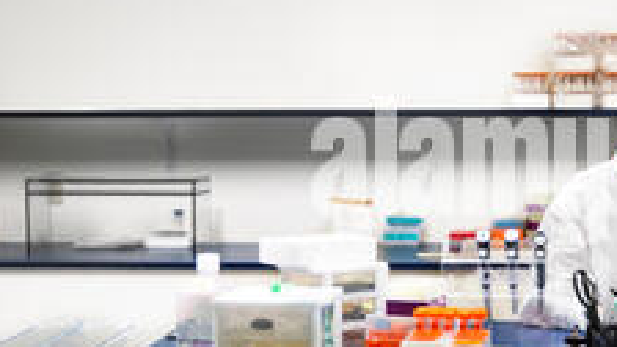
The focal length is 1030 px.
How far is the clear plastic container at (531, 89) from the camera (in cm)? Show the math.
Endpoints: (511, 94), (551, 94)
Actual size ≈ 14.6 cm
Apparent size = 551 − 511 = 40 px
Depth = focal length × actual size / apparent size = 1030 × 14.6 / 40 = 375.9 cm
